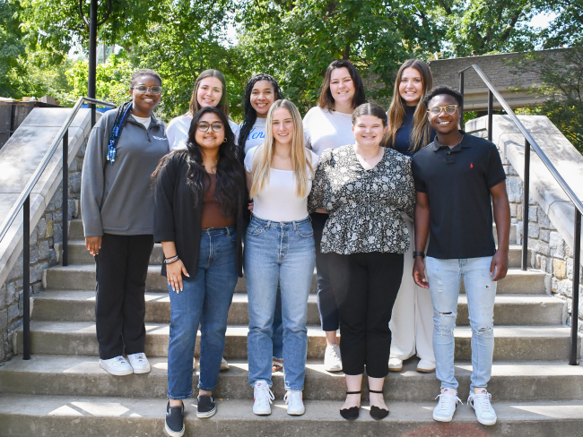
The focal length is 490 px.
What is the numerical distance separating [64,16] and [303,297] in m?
10.9

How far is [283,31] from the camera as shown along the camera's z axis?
32.9 ft

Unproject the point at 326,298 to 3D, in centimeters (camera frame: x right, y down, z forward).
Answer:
(23, 51, 317)

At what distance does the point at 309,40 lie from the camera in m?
9.64

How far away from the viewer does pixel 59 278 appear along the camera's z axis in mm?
3975

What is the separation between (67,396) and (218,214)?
62.7 inches

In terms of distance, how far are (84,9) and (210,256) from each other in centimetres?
940

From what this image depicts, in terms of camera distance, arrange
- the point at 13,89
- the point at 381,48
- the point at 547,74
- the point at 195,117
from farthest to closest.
the point at 13,89 > the point at 547,74 > the point at 381,48 > the point at 195,117

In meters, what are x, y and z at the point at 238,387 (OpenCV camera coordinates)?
(-0.34, 1.08, 3.16)

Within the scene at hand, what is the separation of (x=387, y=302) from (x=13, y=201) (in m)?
2.76

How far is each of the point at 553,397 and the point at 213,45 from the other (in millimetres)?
9897

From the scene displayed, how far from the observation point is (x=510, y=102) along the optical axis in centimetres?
1664

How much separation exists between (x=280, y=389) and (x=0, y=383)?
1808 millimetres

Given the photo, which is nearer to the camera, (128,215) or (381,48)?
(128,215)

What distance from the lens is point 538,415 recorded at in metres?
2.94

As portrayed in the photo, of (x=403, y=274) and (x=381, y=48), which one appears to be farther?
(x=381, y=48)

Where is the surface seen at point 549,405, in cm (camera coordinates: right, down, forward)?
(161, 117, 308)

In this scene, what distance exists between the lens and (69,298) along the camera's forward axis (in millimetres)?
3740

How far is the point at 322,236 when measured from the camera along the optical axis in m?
2.92

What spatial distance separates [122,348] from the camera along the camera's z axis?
324cm

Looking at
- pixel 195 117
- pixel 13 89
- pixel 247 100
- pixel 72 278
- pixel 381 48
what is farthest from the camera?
pixel 13 89

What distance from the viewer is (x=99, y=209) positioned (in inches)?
122

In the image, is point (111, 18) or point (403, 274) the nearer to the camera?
point (403, 274)
